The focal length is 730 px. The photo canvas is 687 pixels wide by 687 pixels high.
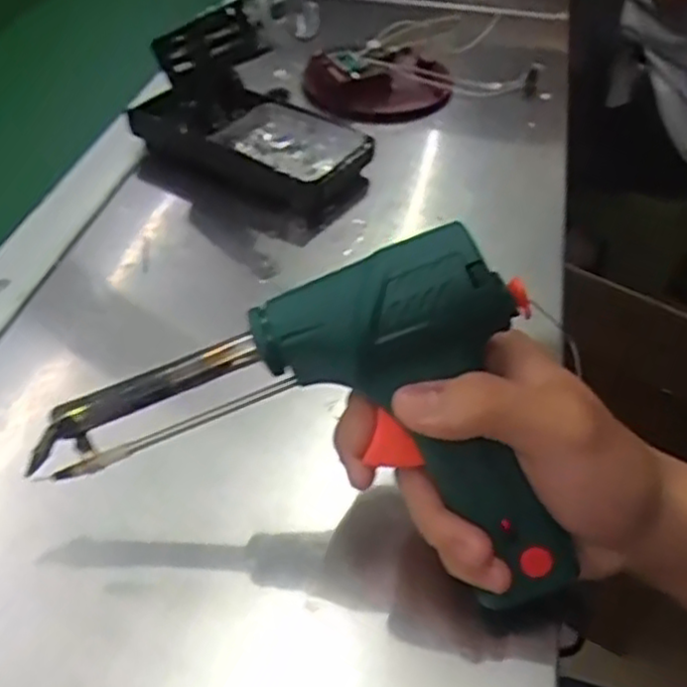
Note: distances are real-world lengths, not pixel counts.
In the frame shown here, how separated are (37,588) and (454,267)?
237mm

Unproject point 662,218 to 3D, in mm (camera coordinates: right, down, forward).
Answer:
(501, -195, 1147)

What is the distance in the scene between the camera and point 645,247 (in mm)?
1260

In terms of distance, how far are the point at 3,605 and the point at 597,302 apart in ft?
2.79

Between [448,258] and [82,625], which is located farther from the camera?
[82,625]

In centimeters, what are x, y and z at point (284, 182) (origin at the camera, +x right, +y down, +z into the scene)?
(-3.8, -10.4, 47.0)

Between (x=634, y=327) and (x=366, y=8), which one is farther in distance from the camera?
(x=634, y=327)

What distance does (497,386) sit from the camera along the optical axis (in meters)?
0.25

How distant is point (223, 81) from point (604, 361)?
732 mm

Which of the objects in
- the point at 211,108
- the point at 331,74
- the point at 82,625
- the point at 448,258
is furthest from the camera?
the point at 331,74

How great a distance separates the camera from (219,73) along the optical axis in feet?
1.65

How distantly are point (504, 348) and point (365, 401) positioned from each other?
5.7 cm

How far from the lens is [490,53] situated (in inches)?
28.97

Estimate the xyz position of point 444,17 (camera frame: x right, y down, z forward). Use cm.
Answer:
(9.0, -29.1, 65.1)

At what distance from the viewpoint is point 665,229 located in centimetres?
119.0

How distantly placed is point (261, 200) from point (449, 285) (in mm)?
272

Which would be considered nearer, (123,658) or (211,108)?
(123,658)

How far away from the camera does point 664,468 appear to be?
11.00 inches

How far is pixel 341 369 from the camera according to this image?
262 mm

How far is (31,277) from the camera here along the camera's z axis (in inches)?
16.82

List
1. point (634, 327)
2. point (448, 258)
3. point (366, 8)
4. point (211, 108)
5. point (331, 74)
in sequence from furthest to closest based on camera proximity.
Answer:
point (634, 327) → point (366, 8) → point (331, 74) → point (211, 108) → point (448, 258)

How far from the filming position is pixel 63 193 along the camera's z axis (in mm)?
488
